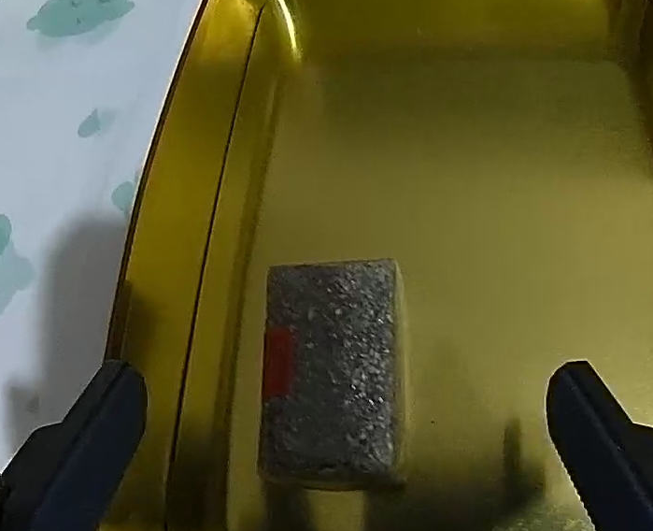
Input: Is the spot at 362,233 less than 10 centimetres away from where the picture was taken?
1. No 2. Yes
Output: 1.
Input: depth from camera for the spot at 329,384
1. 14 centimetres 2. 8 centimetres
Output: 1.
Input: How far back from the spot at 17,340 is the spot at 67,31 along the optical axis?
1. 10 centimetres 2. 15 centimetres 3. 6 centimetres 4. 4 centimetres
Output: 3.
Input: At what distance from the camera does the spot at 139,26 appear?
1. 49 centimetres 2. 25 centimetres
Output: 2.
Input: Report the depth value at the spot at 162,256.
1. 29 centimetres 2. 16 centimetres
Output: 2.
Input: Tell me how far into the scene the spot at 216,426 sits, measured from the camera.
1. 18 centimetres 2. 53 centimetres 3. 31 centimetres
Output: 1.
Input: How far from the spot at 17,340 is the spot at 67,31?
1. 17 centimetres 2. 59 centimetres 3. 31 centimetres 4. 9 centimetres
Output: 1.
